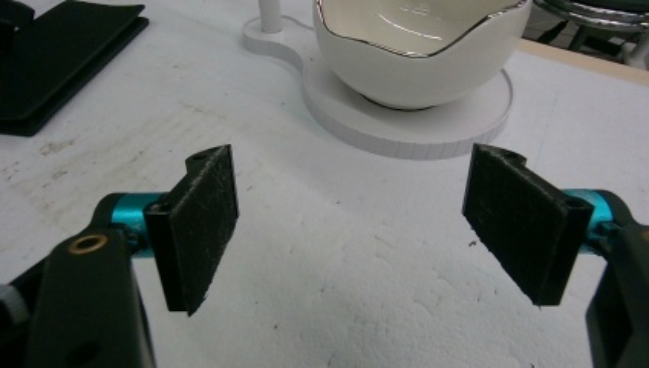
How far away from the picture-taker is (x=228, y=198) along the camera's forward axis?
0.108 meters

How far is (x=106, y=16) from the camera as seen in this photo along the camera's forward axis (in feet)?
1.080

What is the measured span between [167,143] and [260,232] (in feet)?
0.346

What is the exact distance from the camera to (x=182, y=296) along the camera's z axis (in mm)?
77

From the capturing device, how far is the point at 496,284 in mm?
169

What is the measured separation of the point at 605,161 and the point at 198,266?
267 mm

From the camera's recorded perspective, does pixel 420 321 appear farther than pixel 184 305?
Yes

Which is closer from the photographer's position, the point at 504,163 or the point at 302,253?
the point at 504,163

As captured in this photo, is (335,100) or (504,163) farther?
(335,100)

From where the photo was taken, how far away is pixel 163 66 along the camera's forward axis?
0.303 meters

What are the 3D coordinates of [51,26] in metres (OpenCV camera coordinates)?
(-0.260, -0.149, 0.315)

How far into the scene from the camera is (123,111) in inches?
10.25

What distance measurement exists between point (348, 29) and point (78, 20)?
0.882 feet

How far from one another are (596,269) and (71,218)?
0.294 m

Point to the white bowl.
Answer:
(420,52)

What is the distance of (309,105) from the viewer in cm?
25.5

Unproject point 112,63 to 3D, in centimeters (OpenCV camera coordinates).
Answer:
(-19.7, -11.1, 30.7)

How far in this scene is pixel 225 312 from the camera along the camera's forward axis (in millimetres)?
160
